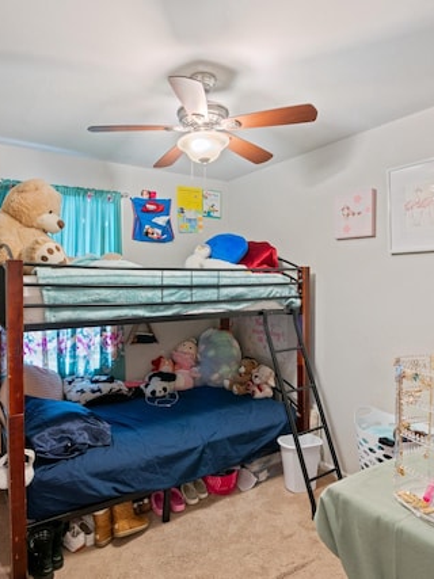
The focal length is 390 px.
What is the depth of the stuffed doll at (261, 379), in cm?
321.9
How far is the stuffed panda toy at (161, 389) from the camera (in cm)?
320.7
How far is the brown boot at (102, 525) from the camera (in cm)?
213.5
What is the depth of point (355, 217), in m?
2.689
